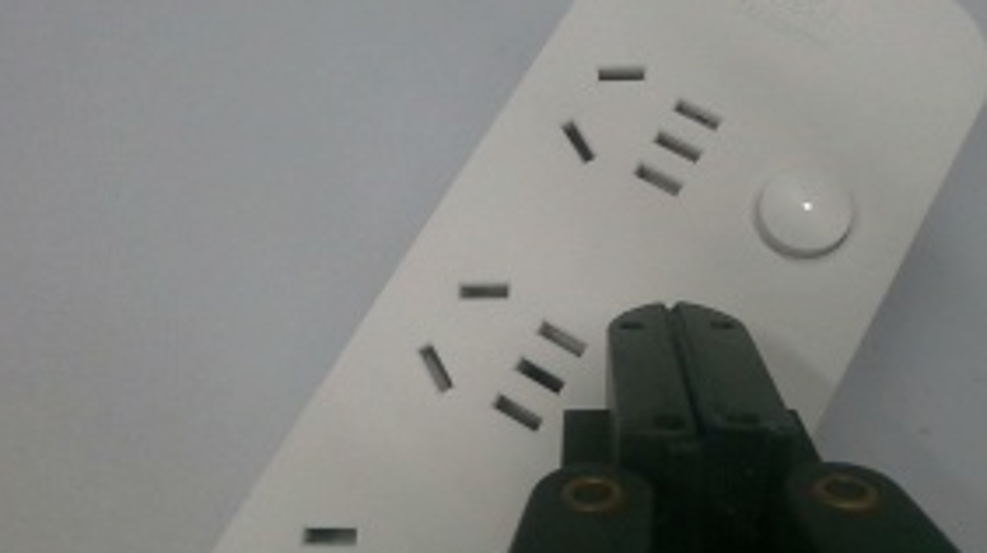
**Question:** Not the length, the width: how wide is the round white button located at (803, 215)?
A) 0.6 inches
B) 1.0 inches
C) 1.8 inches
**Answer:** A

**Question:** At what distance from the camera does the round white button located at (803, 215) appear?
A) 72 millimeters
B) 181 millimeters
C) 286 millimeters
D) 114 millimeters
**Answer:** D

